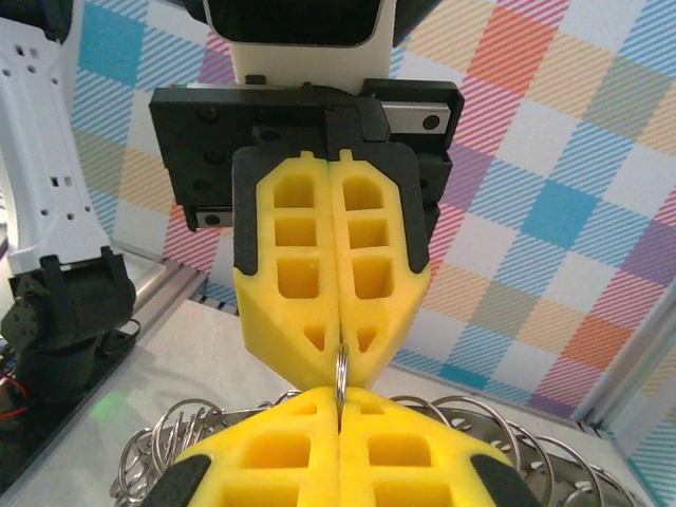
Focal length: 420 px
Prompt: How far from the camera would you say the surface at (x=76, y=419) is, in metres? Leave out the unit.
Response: 0.382

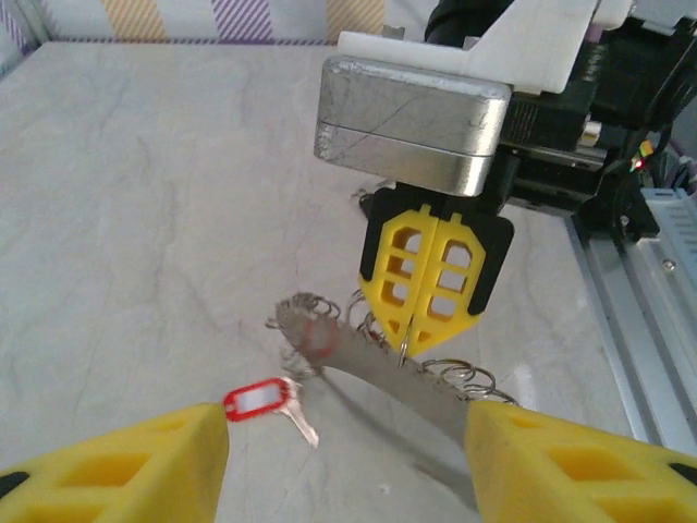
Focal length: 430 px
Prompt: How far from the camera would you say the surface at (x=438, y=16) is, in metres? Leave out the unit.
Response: 0.166

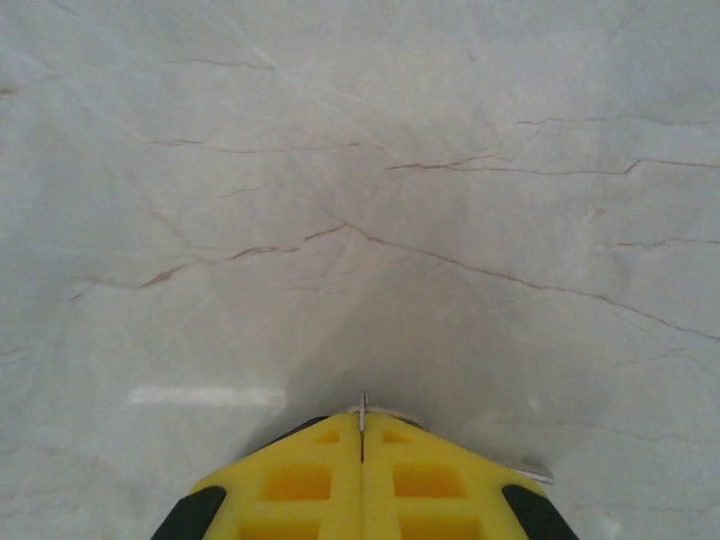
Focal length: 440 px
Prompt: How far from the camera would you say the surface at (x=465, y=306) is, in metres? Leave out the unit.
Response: 0.099

